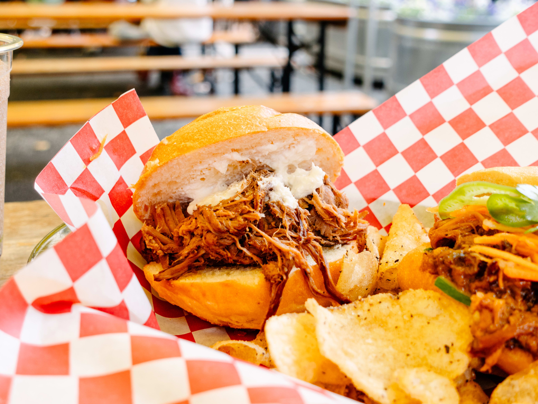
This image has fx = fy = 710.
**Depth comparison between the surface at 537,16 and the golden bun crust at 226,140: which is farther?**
The surface at 537,16 is deeper.

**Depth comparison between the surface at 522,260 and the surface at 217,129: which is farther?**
The surface at 217,129 is deeper.

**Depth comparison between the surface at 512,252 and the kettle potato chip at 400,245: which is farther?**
The kettle potato chip at 400,245 is deeper.

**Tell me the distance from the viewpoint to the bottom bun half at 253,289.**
Maybe 28.8 centimetres.

